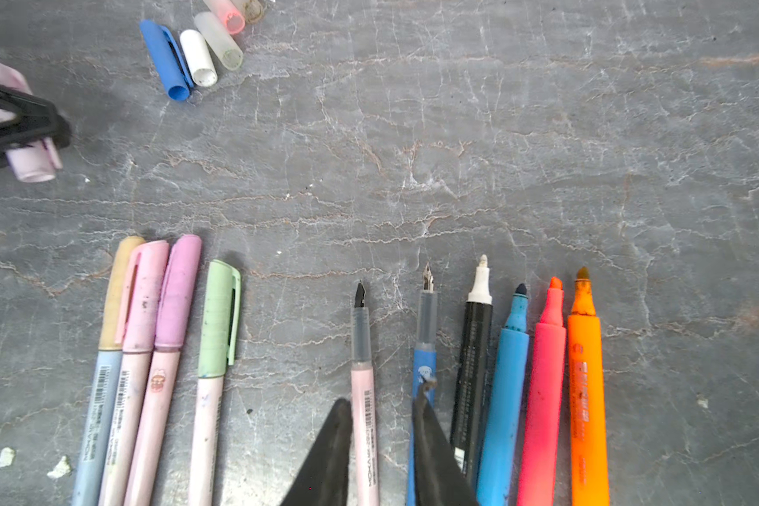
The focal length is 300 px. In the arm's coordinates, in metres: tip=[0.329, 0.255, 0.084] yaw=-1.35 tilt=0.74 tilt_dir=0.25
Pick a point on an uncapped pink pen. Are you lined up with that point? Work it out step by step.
Uncapped pink pen: pixel (363, 381)
Where the gripper would land if it went straight down: (380, 384)
Error right in the picture ~ -0.009 m
Error up in the picture ~ 0.002 m
Picture right, in the arm's axes = (cos(yaw), sin(yaw)) = (cos(-1.35), sin(-1.35)) = (0.219, -0.976)
Picture up, in the arm's axes = (-sin(yaw), cos(yaw)) = (0.976, 0.219)
Move = error right * picture right + error up * picture up = -0.009 * (0.219, -0.976) + 0.002 * (0.976, 0.219) = (0.000, 0.009) m
Target = tip + move = (0.329, 0.255) + (0.000, 0.009) = (0.329, 0.264) m
Distance to move = sqrt(0.000**2 + 0.009**2) = 0.009 m
Lined up (within 0.02 m)? 0.009 < 0.02, so yes
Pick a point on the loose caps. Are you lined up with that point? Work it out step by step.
Loose caps: pixel (198, 53)
Where the gripper would land if it went straight down: (380, 384)
Error right in the picture ~ -0.122 m
Error up in the picture ~ 0.189 m
Picture right, in the arm's axes = (cos(yaw), sin(yaw)) = (cos(-1.35), sin(-1.35)) = (0.219, -0.976)
Picture up, in the arm's axes = (-sin(yaw), cos(yaw)) = (0.976, 0.219)
Move = error right * picture right + error up * picture up = -0.122 * (0.219, -0.976) + 0.189 * (0.976, 0.219) = (0.158, 0.160) m
Target = tip + move = (0.329, 0.255) + (0.158, 0.160) = (0.487, 0.415) m
Distance to move = sqrt(0.158**2 + 0.160**2) = 0.225 m
Lined up (within 0.02 m)? 0.225 >= 0.02, so no
